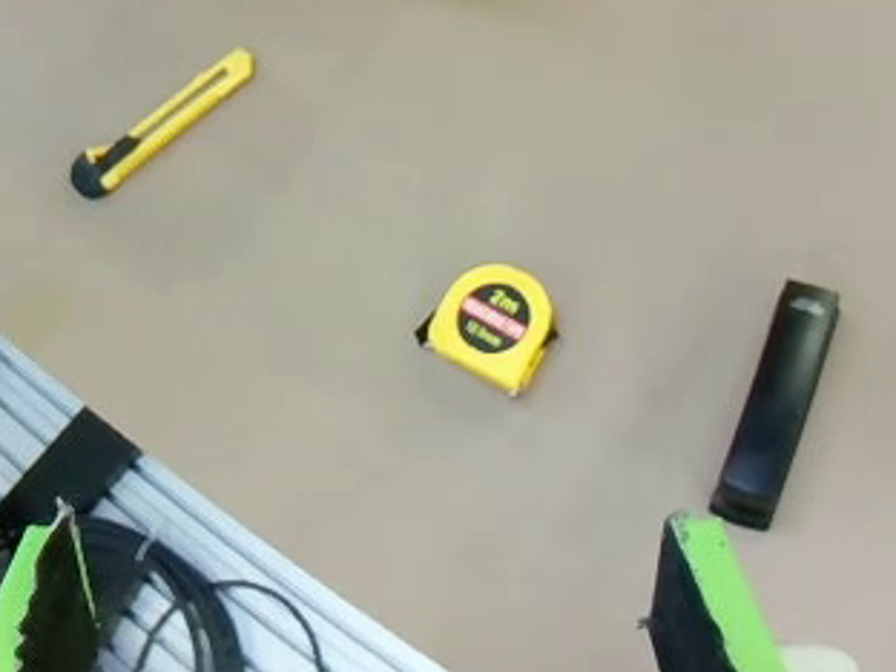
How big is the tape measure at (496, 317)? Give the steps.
True span ≈ 5.9 cm
Endpoints: (468, 369), (523, 271)
Span in the image = √((523 - 468)² + (369 - 271)²) = 112 px
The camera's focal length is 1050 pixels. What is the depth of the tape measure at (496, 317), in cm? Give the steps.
Distance from the camera = focal length × true span / span in the image = 1050 × 5.9 / 112 = 55.3 cm
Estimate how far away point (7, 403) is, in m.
0.820
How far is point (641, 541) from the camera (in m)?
0.490
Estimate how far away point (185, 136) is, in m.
0.672
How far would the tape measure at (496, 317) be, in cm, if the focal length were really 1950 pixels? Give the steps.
Distance from the camera = focal length × true span / span in the image = 1950 × 5.9 / 112 = 102.7 cm
